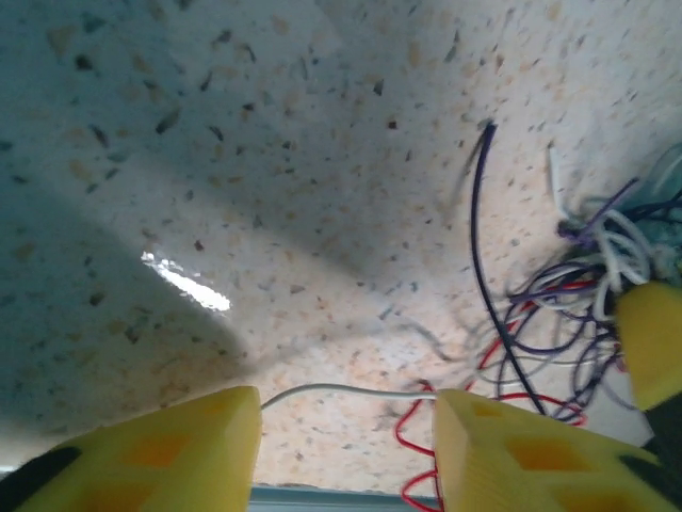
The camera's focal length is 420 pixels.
Input: Find the difference in distance from the camera, point (503, 255) versus point (190, 262). Tell me briefly.
Output: Roughly 5.3cm.
Input: Find the difference in distance from the camera, point (519, 321) versus point (313, 75). Tell me briefly.
Output: Roughly 9.0cm.
Input: Find the difference in distance from the camera, point (610, 287) versus point (65, 434). Tell me briefly.
Output: Roughly 6.2cm.
